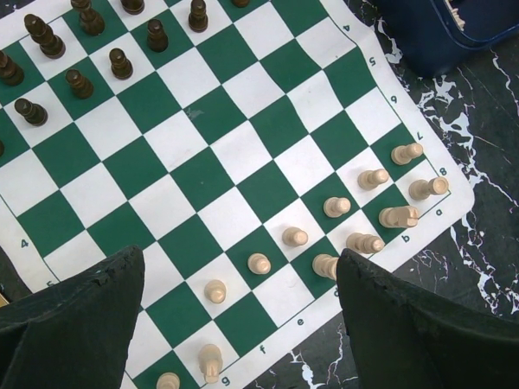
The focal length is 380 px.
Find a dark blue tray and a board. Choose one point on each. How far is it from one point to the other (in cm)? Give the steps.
Dark blue tray: at (436, 45), depth ≈ 28.8 cm
Board: at (204, 153), depth ≈ 29.2 cm
Gap in the image plane ≈ 19.9 cm
Depth gap = 29.2 − 28.8 = 0.4 cm
Straight-line distance = √(gap in the image plane² + depth gap²) = √(19.9² + 0.4²) = 19.9 cm
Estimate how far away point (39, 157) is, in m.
0.277
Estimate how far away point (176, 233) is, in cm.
28.6
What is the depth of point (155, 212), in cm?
28.5
